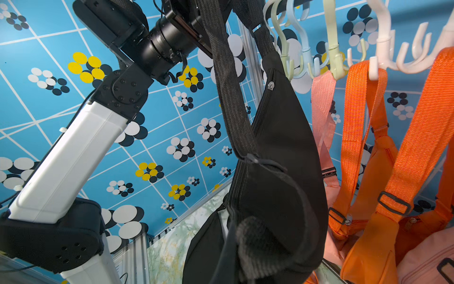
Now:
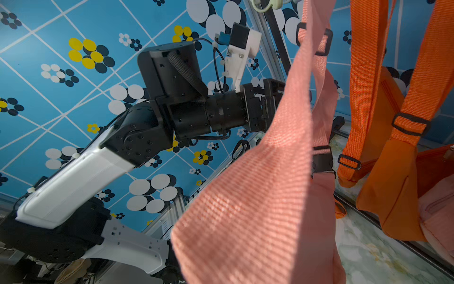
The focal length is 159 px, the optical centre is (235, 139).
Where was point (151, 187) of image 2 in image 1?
[111, 220]
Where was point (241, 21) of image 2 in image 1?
[242, 74]
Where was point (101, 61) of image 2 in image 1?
[101, 78]
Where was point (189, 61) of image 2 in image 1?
moved
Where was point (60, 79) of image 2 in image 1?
[48, 86]
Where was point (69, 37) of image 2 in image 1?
[75, 51]
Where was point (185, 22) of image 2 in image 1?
[194, 64]
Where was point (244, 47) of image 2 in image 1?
moved
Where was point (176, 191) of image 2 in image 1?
[140, 227]
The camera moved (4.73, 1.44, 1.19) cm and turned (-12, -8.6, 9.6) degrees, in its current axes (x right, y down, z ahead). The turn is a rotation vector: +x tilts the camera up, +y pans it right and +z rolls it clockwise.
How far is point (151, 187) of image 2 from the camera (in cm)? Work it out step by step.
Match in image 1: (111, 220)
Lens distortion: small, but non-square pixels can throw off triangulation
Depth ≈ 71.5 cm
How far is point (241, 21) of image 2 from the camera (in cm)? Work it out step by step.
Match in image 1: (242, 74)
Lens distortion: small, but non-square pixels can throw off triangulation
Depth ≈ 63.0 cm
